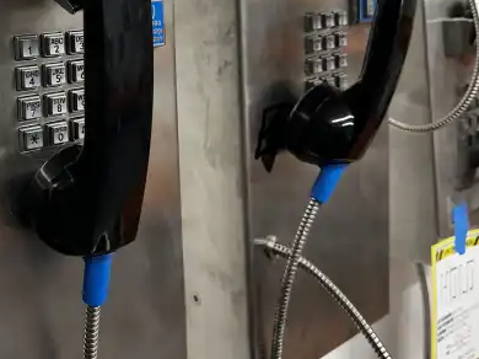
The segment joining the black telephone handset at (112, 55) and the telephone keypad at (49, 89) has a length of 61 mm.
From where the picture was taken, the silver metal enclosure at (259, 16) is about 752 mm away.
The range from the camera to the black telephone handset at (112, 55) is 594 mm.
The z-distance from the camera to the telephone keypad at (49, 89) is 639 mm.
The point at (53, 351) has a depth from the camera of 654 mm.
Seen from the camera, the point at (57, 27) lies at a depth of 644 mm.
